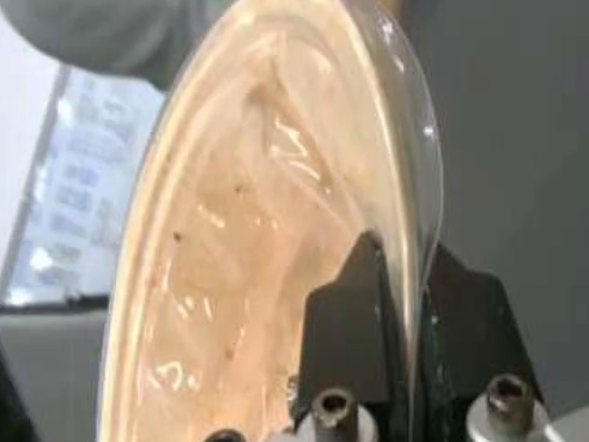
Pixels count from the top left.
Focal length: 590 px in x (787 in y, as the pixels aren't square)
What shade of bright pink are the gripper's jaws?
They aren't pink; they're black.

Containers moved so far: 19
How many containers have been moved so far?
19 containers

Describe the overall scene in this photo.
Dark gripper jaws reach up from the bottom of the view and close around the edge of a tan, rounded container with a shiny, clear plastic film. Behind it are plain grey surfaces, with a pale, glossy printed sheet or packet at the left.

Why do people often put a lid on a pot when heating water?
A lid traps heat and steam, so the water boils faster.

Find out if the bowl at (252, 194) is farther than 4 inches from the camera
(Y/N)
Y

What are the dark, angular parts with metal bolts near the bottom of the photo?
Gripper jaws

